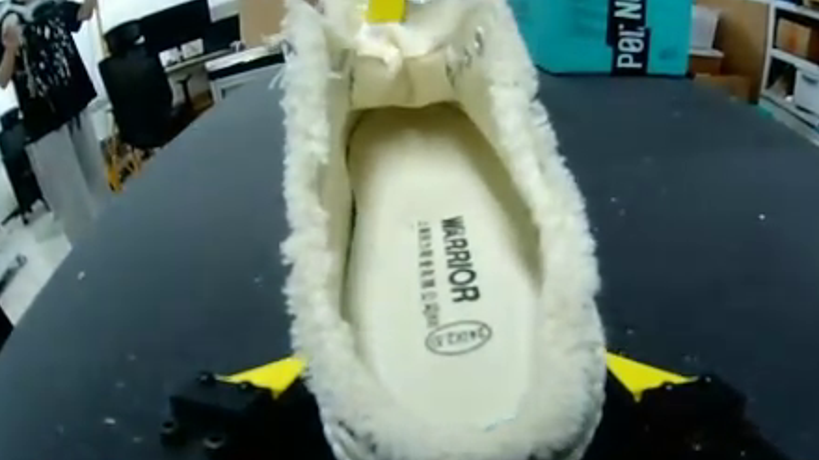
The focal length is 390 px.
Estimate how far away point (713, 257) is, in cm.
14.9
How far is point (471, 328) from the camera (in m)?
0.098
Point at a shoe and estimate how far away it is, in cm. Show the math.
Position in the image: (451, 341)
Endpoints: (289, 265), (589, 233)
Apparent size = √((589 - 289)² + (265 - 233)²) = 302 px
True size ≈ 6.7 cm
Depth = focal length · true size / apparent size = 390 · 6.7 / 302 = 8.7 cm
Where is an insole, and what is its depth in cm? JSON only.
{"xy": [442, 274], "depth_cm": 11.6}
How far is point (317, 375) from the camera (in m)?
0.066
